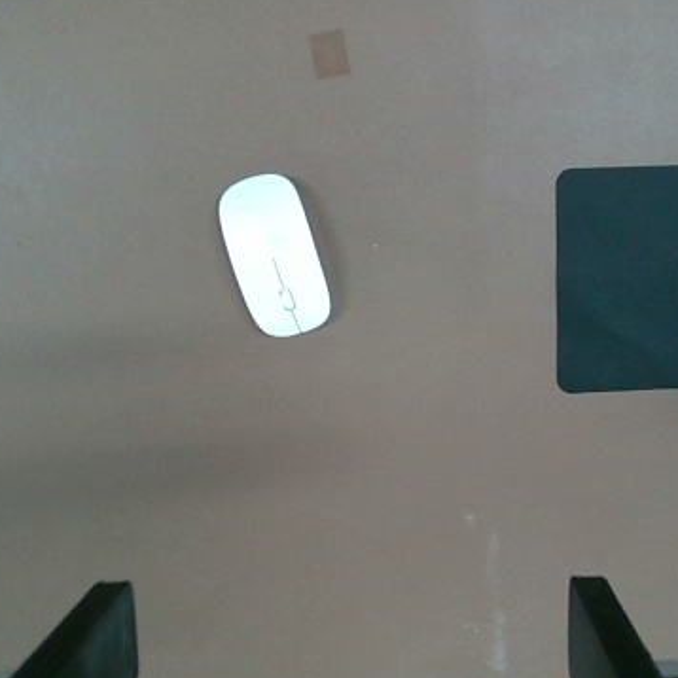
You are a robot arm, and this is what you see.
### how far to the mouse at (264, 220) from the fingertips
15 inches.

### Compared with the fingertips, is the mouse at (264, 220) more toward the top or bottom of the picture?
Top.

